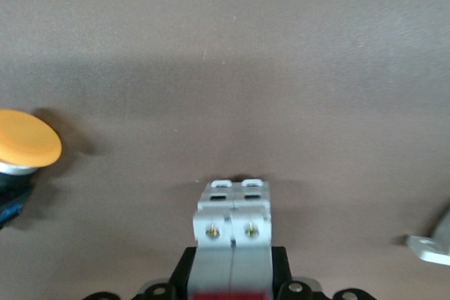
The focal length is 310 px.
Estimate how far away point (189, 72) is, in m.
0.17
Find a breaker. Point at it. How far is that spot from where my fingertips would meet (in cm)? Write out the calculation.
Where the fingertips would meet: pixel (234, 263), depth: about 16.4 cm
Breaker: pixel (234, 257), depth: about 13.4 cm
Ahead = object depth - fingertip depth = 13.4 - 16.4 = -3.0 cm
Right of the fingertips: about 0.2 cm
Down from the fingertips: about -1.3 cm
Straight-line distance = sqrt(ahead^2 + right^2 + down^2) = sqrt((-3.0)^2 + 0.2^2 + (-1.3)^2) = 3.3 cm
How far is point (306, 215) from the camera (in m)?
0.19
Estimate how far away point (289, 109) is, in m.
0.17
